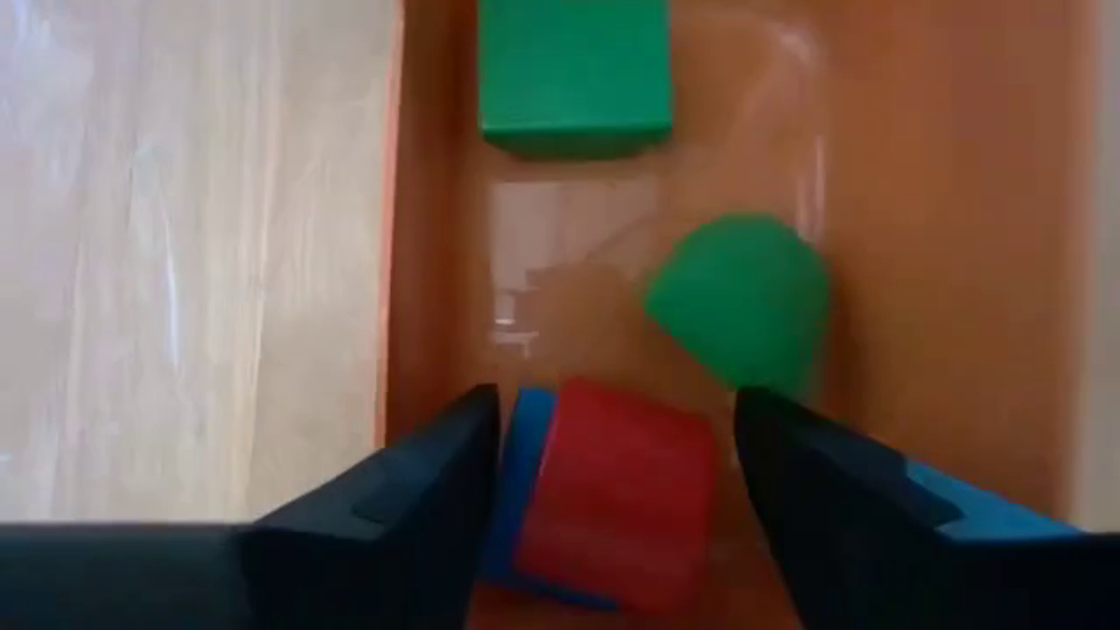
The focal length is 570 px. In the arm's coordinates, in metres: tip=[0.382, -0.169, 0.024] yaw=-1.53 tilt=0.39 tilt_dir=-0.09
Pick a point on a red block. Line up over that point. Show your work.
Red block: at (616, 496)
Going straight down, the gripper lands at: (616, 419)
Error right in the image: about -0.002 m
Error up in the image: about -0.012 m
Image right, in the arm's axes = (cos(yaw), sin(yaw)) = (cos(-1.53), sin(-1.53)) = (0.041, -0.999)
Image up, in the arm's axes = (-sin(yaw), cos(yaw)) = (0.999, 0.041)
Move = error right * image right + error up * image up = -0.002 * (0.041, -0.999) + (-0.012) * (0.999, 0.041) = (-0.012, 0.002) m
Target = tip + move = (0.382, -0.169) + (-0.012, 0.002) = (0.370, -0.167) m
Distance to move = sqrt((-0.012)^2 + 0.002^2) = 0.012 m
Lined up already (within 0.02 m)? 0.012 < 0.02, so yes
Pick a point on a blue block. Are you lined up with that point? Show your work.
Blue block: at (527, 473)
Going straight down, the gripper lands at: (616, 419)
Error right in the image: about -0.017 m
Error up in the image: about -0.008 m
Image right, in the arm's axes = (cos(yaw), sin(yaw)) = (cos(-1.53), sin(-1.53)) = (0.041, -0.999)
Image up, in the arm's axes = (-sin(yaw), cos(yaw)) = (0.999, 0.041)
Move = error right * image right + error up * image up = -0.017 * (0.041, -0.999) + (-0.008) * (0.999, 0.041) = (-0.009, 0.017) m
Target = tip + move = (0.382, -0.169) + (-0.009, 0.017) = (0.373, -0.152) m
Distance to move = sqrt((-0.009)^2 + 0.017^2) = 0.019 m
Lined up (within 0.02 m)? 0.019 < 0.02, so yes
